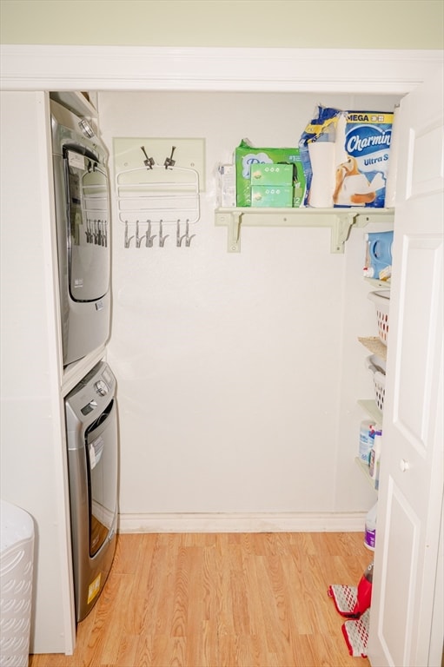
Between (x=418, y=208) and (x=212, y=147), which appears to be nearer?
(x=418, y=208)

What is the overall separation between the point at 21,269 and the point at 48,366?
327mm

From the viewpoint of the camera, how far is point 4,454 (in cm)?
179

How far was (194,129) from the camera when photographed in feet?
8.01

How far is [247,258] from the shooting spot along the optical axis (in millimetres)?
2559

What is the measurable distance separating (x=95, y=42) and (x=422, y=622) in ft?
5.90

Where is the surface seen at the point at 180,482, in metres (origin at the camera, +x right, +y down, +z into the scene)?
(-0.22, 0.78, 2.76)

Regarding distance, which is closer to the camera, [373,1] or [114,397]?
[373,1]

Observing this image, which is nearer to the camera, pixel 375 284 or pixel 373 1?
pixel 373 1

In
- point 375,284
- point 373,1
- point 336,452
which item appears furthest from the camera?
point 336,452

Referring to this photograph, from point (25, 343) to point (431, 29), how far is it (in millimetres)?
1513

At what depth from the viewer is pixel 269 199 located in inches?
89.9

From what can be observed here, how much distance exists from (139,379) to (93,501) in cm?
74

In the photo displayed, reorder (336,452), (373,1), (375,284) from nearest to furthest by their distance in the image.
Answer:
(373,1) → (375,284) → (336,452)

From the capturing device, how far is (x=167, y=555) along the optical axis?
2.56 m

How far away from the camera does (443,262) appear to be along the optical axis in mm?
1324

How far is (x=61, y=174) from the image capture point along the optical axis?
172 centimetres

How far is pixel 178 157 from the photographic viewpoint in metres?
2.45

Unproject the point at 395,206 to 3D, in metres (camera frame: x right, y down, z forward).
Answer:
(0.54, -0.39, 1.64)

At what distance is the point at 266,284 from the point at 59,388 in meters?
1.19

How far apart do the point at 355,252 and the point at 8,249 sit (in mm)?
1596

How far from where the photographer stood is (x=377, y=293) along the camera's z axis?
7.75 ft

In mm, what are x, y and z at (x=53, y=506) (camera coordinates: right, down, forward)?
(-584, 601, 1838)
